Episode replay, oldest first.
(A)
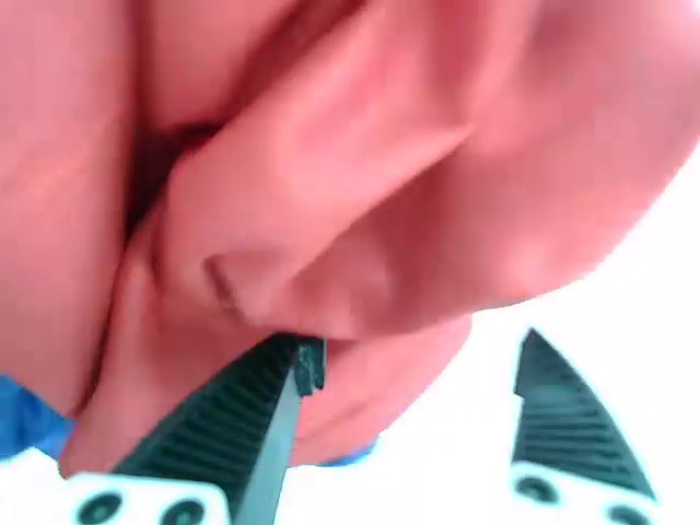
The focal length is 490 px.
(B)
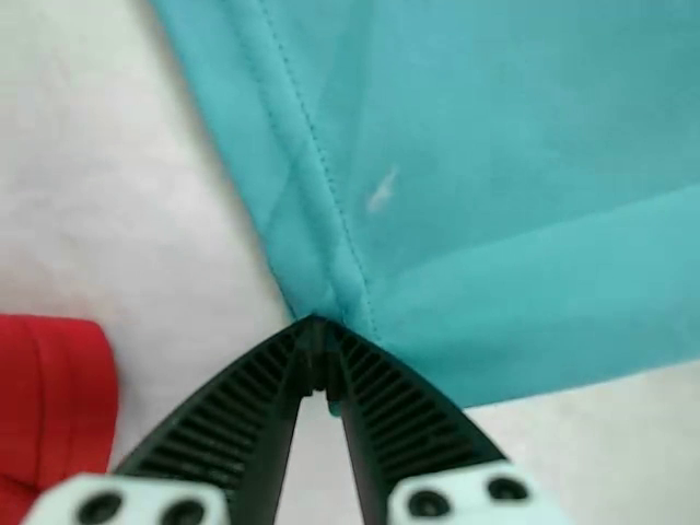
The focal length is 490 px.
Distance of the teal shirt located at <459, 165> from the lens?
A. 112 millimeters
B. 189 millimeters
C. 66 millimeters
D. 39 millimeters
A

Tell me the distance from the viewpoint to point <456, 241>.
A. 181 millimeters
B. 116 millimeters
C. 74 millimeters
B

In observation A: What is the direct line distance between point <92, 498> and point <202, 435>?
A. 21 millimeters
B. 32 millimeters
A

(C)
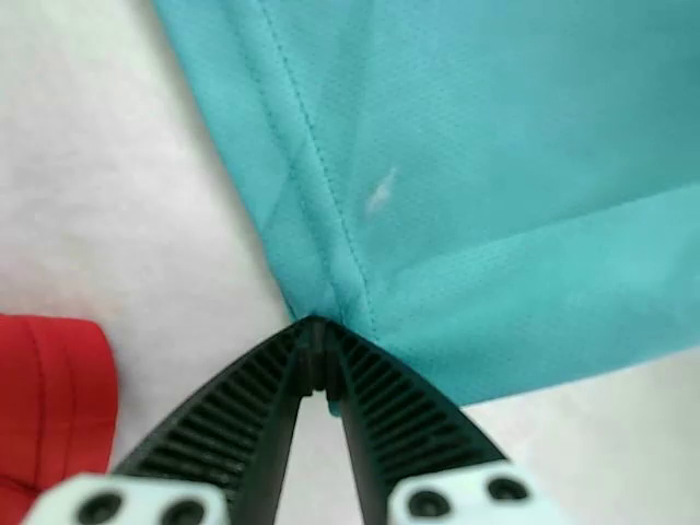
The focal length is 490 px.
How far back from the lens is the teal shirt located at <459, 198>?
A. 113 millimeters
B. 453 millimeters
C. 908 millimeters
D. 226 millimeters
A

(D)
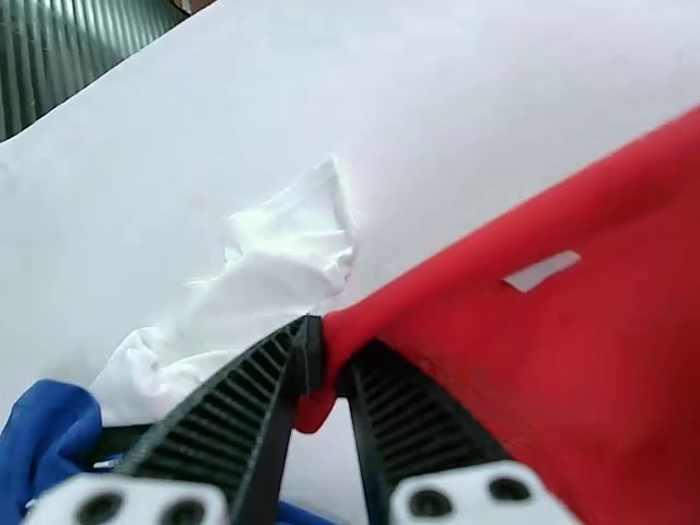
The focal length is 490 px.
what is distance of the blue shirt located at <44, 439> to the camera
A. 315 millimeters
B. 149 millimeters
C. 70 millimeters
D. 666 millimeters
A

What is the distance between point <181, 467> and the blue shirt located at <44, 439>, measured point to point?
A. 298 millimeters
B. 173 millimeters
A

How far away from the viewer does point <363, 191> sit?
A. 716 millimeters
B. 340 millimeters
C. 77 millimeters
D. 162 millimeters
B

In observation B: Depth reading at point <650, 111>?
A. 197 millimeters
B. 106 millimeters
B

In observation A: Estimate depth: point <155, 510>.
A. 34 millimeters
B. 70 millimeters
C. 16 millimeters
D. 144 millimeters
B

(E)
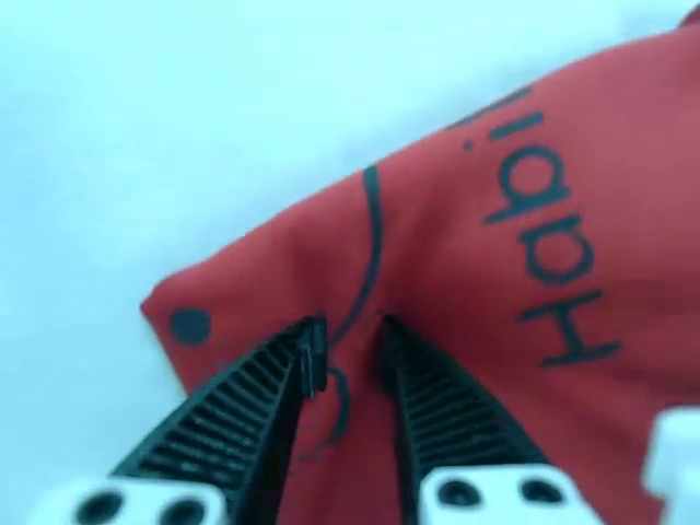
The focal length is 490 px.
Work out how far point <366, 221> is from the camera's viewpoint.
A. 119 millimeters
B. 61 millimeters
A

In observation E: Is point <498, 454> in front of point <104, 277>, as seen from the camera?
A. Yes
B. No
A

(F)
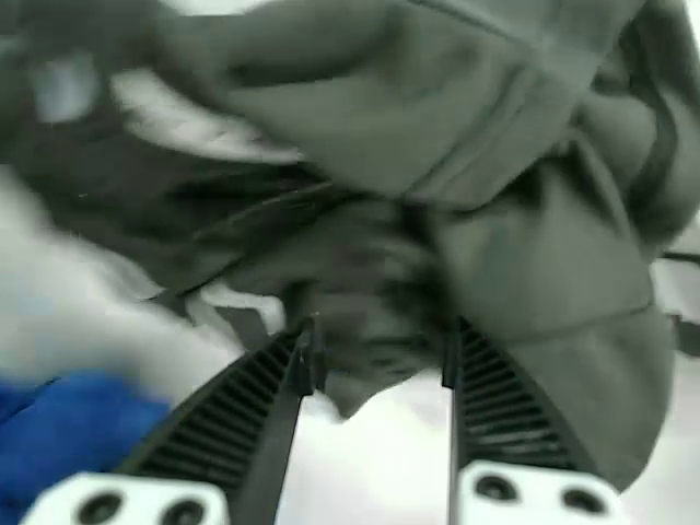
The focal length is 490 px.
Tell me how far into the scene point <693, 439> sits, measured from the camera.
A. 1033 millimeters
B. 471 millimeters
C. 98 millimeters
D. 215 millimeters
D

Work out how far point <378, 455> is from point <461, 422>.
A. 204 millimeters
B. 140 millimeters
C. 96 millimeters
B

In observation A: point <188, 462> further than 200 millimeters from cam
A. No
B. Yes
A

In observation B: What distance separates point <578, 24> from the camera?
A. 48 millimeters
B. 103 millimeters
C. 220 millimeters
B

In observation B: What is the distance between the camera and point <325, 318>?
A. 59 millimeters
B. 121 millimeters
B

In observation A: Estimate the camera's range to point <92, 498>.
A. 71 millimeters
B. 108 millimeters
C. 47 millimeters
A

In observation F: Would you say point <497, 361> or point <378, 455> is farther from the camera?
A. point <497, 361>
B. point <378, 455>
B

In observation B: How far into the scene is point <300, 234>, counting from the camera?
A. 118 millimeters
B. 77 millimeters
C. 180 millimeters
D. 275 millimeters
A

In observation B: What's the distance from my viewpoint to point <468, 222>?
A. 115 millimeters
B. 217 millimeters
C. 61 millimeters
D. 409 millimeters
A

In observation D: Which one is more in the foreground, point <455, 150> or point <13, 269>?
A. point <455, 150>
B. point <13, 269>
A

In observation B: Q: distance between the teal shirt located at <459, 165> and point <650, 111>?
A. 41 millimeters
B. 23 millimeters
A

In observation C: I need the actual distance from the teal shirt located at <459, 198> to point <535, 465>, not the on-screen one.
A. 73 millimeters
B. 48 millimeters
A

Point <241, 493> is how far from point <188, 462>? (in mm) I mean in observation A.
11 millimeters

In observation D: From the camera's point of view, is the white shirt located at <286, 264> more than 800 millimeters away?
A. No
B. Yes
A

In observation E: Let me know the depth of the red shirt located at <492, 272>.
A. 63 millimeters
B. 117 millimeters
B

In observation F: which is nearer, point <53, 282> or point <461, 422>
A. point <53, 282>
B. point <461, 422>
B

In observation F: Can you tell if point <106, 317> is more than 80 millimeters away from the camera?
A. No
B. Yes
B

